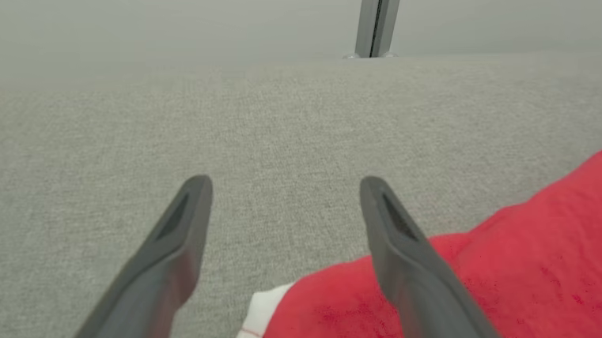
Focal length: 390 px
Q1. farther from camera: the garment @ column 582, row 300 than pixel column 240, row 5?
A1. no

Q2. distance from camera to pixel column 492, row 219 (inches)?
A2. 6.7 in

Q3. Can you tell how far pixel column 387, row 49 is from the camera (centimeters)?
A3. 68.4 cm

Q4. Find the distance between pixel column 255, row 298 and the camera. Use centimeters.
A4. 13.9 cm

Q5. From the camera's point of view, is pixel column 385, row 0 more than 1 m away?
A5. no

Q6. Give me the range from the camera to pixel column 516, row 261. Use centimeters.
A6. 14.5 cm

